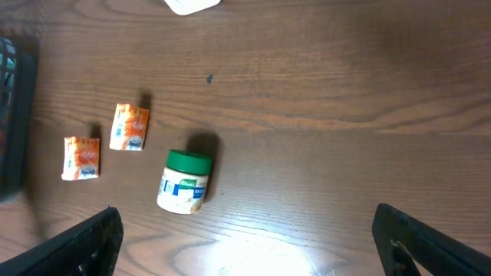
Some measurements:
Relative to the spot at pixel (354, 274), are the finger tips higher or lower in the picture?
Higher.
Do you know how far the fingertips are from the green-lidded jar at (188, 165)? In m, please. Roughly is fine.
0.27 metres.
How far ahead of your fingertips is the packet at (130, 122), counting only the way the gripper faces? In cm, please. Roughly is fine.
30 centimetres.
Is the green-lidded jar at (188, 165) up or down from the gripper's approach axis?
Down.
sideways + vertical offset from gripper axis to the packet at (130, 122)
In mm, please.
Left: 185 millimetres and down: 75 millimetres.
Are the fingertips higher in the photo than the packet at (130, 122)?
No.
